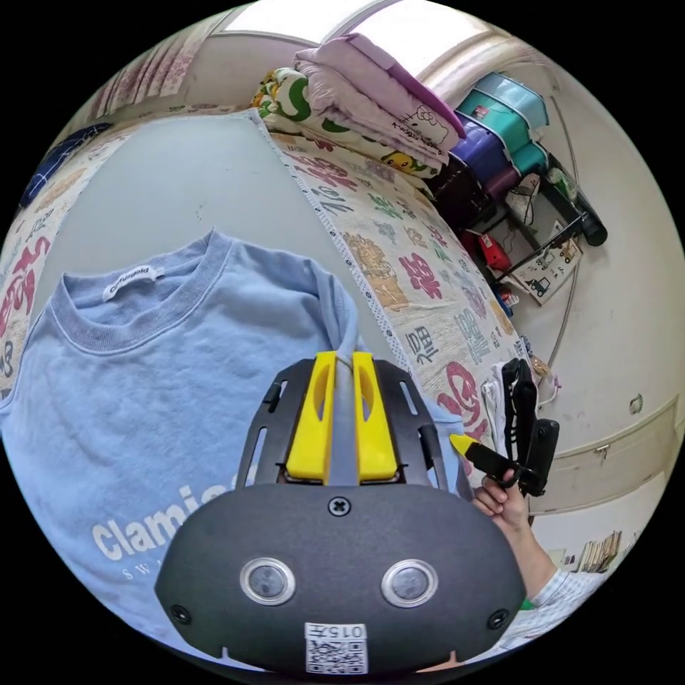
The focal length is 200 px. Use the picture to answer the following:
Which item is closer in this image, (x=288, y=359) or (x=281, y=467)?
(x=281, y=467)

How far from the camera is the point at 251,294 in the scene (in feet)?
0.632

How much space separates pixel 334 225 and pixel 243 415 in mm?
350

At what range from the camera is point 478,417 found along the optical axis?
0.374 m

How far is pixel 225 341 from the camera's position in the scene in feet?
0.547

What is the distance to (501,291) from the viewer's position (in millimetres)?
1408

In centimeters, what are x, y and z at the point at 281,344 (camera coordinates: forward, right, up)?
(19.4, -6.2, 0.4)

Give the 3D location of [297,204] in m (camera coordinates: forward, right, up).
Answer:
(0.300, -0.083, 0.261)

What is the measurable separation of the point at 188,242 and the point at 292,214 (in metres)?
0.174

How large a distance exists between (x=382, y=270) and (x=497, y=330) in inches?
23.47

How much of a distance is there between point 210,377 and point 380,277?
0.312m

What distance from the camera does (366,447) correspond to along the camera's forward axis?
0.069 metres

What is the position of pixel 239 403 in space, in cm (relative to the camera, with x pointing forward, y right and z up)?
(15.6, -9.1, -4.7)

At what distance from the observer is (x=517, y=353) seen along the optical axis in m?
0.706

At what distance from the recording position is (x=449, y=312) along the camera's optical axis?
45.1 cm

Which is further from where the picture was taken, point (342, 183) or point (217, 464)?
point (342, 183)

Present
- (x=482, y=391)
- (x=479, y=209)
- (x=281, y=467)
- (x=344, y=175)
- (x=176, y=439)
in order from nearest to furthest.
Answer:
(x=281, y=467), (x=176, y=439), (x=482, y=391), (x=344, y=175), (x=479, y=209)

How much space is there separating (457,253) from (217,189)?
2.850ft

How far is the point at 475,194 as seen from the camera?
1.064 metres

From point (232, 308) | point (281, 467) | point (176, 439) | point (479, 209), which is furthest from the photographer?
point (479, 209)

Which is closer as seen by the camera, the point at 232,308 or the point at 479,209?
the point at 232,308

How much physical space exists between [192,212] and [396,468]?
35.3 centimetres

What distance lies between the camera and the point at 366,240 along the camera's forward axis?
375 mm
